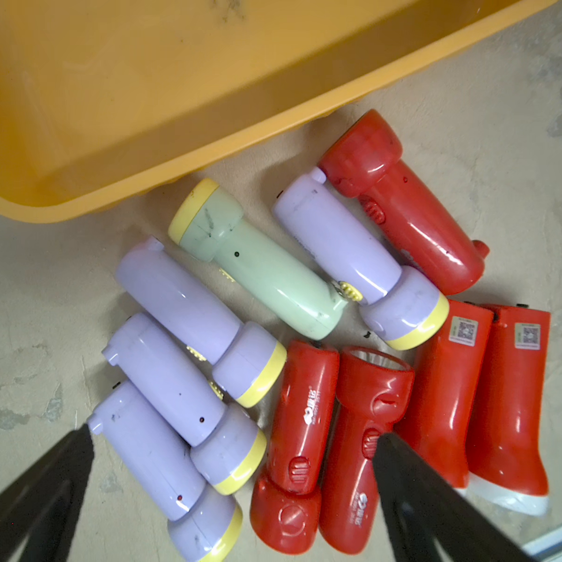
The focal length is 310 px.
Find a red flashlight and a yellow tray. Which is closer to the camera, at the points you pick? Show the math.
Red flashlight: at (363, 166), depth ≈ 18.8 cm
Yellow tray: at (82, 100), depth ≈ 22.3 cm
Depths: 18.8 < 22.3
Answer: red flashlight
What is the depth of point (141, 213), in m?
0.229
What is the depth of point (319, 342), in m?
0.218
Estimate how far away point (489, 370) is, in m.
0.201
